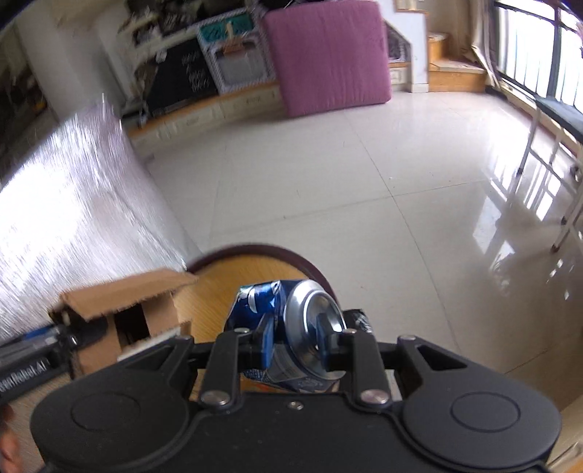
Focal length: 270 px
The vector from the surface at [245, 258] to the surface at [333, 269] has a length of 0.60 m.
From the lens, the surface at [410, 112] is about 1.50 m away.
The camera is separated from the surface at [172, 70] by 1.50 m.
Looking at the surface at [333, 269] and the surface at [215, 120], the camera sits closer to the surface at [333, 269].
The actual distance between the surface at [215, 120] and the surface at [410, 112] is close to 1.40 m.
